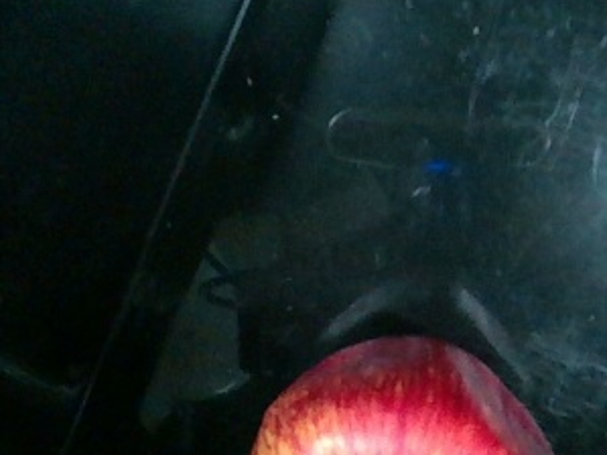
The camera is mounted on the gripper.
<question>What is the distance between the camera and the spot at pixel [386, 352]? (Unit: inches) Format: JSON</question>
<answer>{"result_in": 6.7}</answer>
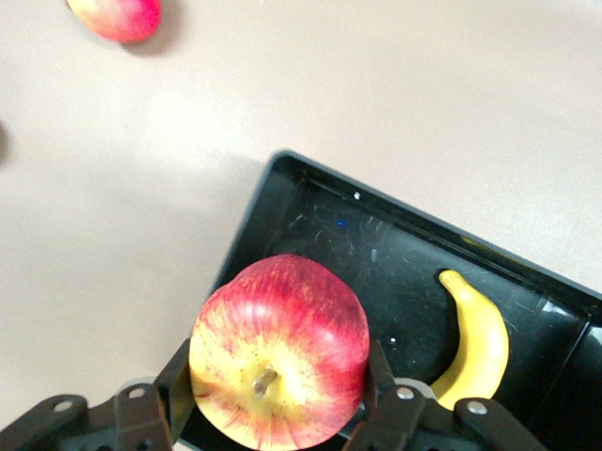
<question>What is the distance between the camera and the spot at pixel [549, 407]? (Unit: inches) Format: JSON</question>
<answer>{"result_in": 13.1}</answer>
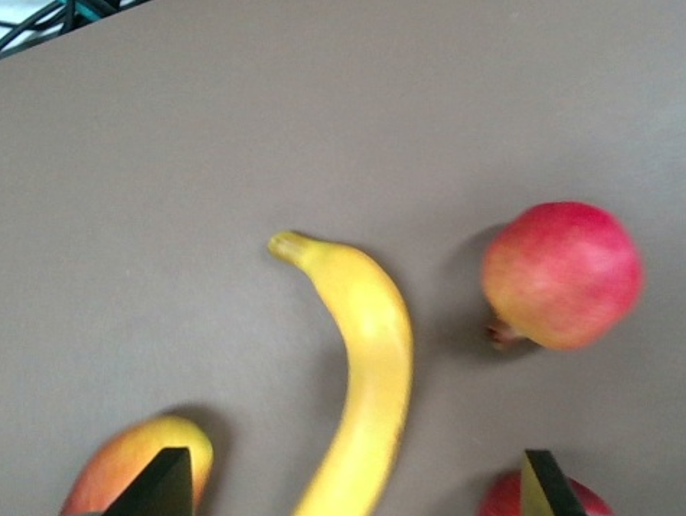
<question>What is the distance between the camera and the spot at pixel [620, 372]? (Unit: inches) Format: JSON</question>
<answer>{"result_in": 12.4}</answer>
